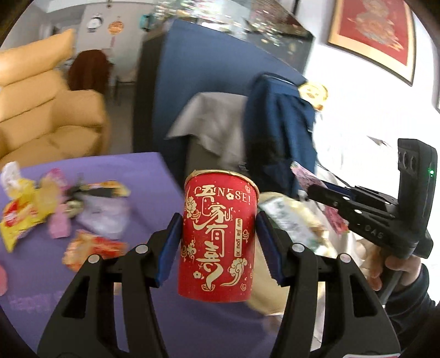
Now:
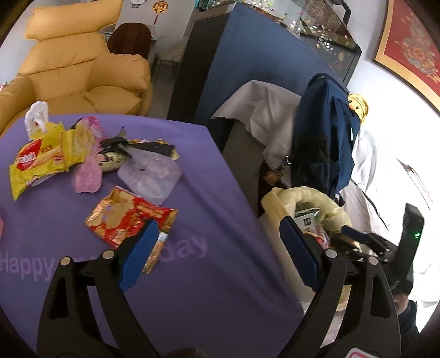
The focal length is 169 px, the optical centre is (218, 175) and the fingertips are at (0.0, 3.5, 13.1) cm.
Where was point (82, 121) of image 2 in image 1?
[47, 175]
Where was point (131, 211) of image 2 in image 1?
[93, 249]
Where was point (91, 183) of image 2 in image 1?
[62, 229]
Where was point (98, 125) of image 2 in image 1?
[61, 174]
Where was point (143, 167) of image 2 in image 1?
[98, 209]
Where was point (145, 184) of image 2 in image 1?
[102, 223]
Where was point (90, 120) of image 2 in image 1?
[54, 172]
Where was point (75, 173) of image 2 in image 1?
[49, 222]
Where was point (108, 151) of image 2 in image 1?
[70, 200]
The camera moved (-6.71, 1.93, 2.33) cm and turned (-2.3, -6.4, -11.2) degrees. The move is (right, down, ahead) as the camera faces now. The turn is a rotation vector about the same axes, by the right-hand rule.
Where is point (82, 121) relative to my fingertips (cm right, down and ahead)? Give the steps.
In image 1: (47, 175)
Lens distortion: too large to triangulate
Depth ~ 16.7 cm
Right of the camera ~ -18.6 cm
Down from the camera ~ -7.5 cm
From the fingertips = (right, down, depth) - fingertips = (-18.6, -7.5, 16.7) - (0.0, 3.5, 13.1) = (-18.6, -11.0, 3.6) cm
If I closed now, would that point be between the fingertips? no
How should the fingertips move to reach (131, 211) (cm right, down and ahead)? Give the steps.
In image 1: (93, 249)
Lens distortion: too large to triangulate
Depth ~ 15.6 cm
Right of the camera ~ -9.0 cm
Down from the camera ~ 3.7 cm
From the fingertips = (right, down, depth) - fingertips = (-9.0, 3.7, 15.6) - (0.0, 3.5, 13.1) = (-9.0, 0.2, 2.5) cm
If I closed now, would that point be between the fingertips? no
